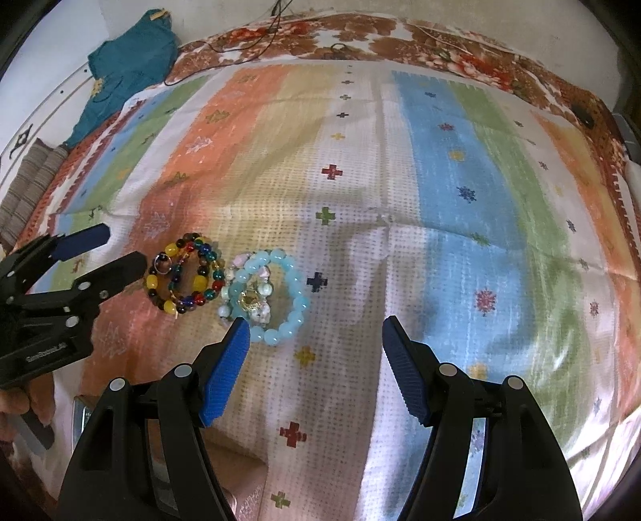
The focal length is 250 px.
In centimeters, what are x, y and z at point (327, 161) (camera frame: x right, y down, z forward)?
(0.8, -10.3, 23.8)

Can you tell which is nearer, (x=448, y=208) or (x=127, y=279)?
(x=127, y=279)

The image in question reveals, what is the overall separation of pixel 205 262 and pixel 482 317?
0.779ft

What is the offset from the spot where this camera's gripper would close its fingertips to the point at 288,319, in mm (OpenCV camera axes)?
(-24, 5, 45)

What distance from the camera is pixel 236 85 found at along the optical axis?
1.162 ft

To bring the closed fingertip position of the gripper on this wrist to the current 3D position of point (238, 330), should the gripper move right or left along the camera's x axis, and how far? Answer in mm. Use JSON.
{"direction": "left", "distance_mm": 38}

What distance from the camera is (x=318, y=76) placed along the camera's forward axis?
1.137 feet

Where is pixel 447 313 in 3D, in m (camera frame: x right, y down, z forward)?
(0.097, 0.039, 0.166)

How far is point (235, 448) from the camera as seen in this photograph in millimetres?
137

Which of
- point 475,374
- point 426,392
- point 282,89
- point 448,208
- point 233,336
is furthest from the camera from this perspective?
point 282,89

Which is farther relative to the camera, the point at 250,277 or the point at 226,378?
the point at 250,277

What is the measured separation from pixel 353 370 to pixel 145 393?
0.13 m

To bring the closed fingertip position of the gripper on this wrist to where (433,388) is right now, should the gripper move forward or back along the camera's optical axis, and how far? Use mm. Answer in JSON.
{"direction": "back", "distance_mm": 60}

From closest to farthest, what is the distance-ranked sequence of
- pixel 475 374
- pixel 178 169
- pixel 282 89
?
pixel 475 374 → pixel 178 169 → pixel 282 89

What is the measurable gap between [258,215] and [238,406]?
161 millimetres

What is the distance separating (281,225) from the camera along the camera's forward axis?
210 mm

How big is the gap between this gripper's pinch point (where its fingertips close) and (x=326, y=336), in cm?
4.2

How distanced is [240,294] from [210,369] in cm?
11.2

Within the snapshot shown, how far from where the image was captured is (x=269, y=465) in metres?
0.13

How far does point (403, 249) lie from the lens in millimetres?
188

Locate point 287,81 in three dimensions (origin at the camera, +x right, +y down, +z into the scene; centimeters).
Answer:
(-5.6, -31.2, 34.2)

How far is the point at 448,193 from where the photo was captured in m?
0.21

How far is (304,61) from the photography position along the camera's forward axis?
15.55 inches

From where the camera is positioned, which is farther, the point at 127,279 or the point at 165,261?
the point at 165,261

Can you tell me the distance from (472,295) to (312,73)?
0.44 m

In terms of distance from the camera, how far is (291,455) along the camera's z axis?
5.15 inches

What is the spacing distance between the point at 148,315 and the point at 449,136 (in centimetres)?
39.6
